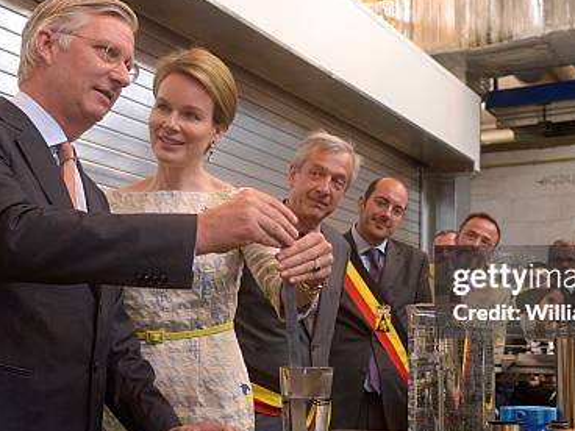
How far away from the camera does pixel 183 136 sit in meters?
1.80

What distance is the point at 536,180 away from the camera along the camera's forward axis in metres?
5.85

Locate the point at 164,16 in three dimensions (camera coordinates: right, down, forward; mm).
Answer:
(-461, -752, 3044)

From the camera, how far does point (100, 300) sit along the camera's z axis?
1.26 m

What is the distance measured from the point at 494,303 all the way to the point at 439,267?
2097mm

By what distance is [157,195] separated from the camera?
5.83 ft

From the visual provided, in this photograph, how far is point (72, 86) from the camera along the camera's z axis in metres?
1.39

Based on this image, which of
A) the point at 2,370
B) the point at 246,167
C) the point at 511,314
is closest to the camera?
the point at 2,370

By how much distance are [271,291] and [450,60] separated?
3646 millimetres

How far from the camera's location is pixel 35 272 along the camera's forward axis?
3.48 ft

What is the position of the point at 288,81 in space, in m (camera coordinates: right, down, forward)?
(0.00, -0.63, 3.76)

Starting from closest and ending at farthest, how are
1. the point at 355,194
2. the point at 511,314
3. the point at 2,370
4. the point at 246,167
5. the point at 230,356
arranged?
the point at 2,370, the point at 230,356, the point at 511,314, the point at 246,167, the point at 355,194

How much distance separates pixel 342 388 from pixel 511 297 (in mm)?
666

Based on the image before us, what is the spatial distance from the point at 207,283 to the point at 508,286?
134 centimetres

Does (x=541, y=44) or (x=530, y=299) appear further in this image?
(x=541, y=44)

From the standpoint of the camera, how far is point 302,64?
3.51 m

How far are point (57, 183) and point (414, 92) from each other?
3334 millimetres

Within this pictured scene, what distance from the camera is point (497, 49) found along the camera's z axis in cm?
462

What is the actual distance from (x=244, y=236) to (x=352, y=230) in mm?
2120

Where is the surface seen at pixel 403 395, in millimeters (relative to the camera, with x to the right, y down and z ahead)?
(398, 616, 2743)

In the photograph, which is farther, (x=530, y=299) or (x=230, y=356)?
(x=530, y=299)

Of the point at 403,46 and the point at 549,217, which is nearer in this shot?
the point at 403,46

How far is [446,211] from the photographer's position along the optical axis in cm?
530
